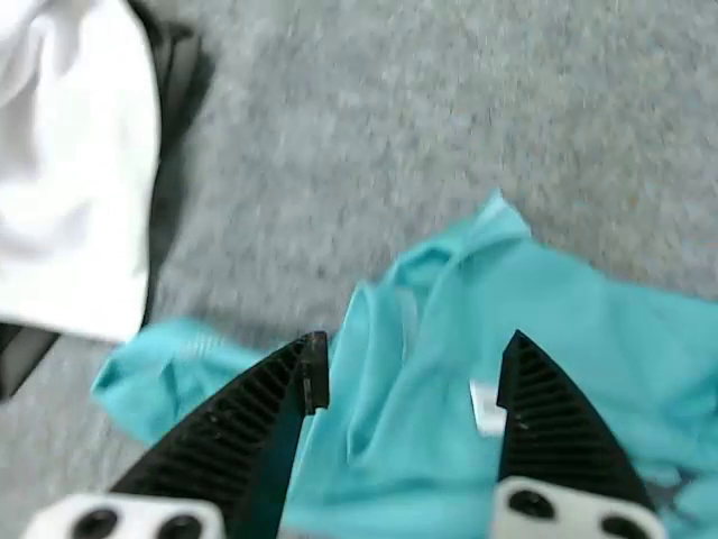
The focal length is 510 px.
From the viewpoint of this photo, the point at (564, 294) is 7.4in away.
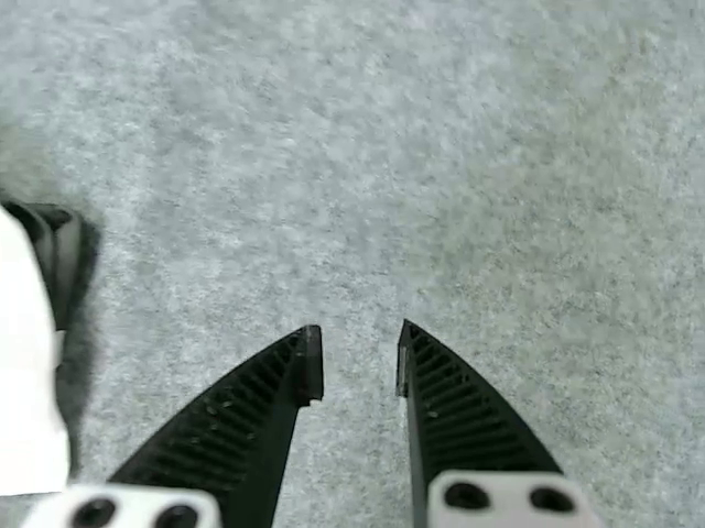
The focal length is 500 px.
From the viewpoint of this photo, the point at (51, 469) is 7.9in away.
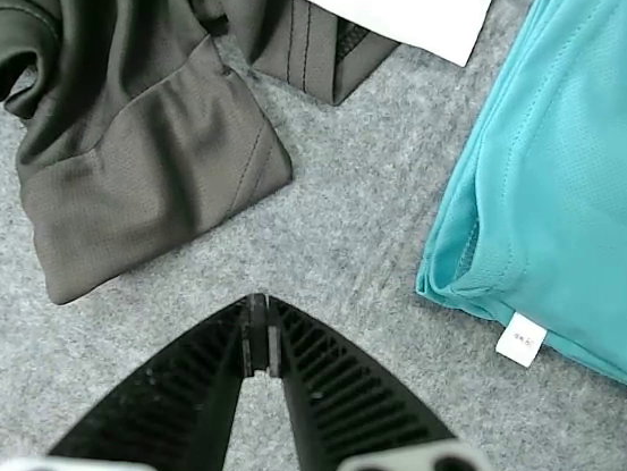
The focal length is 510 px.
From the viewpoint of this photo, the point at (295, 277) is 8.2in away.
